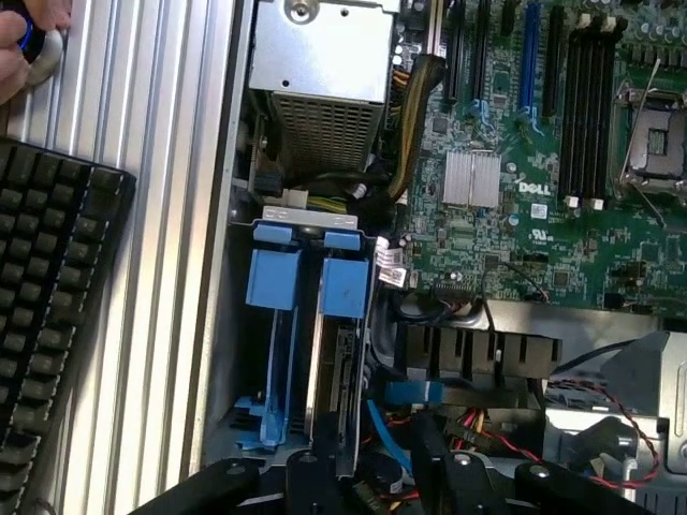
Q: whats closer to the camera the black keyboard at <47, 321> or the grey drive cage at <305, 222>
A: grey drive cage
Q: Compute the depth of the disk at <334, 393> in camera coordinates. (Unit: centimeters) Just the number.
A: 19.7
Q: How far is the disk at <334, 393> to the grey drive cage at <305, 222>? (Unit: centimeters) Just the number.
A: 8.1
Q: What is the Euclidean distance between the black keyboard at <47, 321> and point <594, 447>? (Unit: centimeters) Just the number.
A: 37.2
Q: How far is point <513, 203> to point <279, 232>? (Unit: centimeters) Just the number.
A: 22.2
